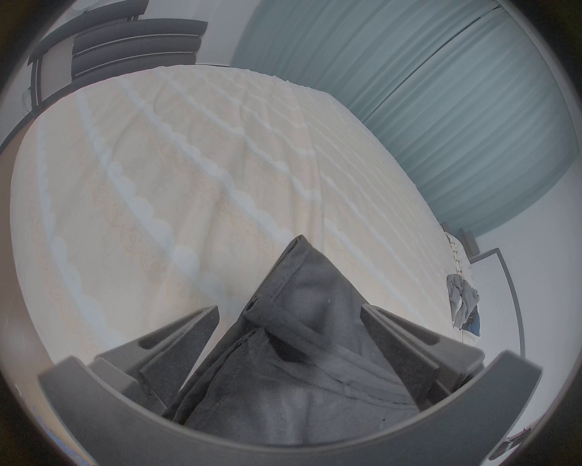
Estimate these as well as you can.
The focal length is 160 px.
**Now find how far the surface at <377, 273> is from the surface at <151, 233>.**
Approximately 27.3 centimeters.

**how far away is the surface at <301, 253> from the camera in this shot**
Approximately 15.0 centimeters.

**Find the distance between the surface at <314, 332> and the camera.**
Approximately 12.0 centimeters.

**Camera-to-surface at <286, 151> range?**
Approximately 22.5 centimeters.

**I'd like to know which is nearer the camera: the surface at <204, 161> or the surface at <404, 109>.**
The surface at <204, 161>.

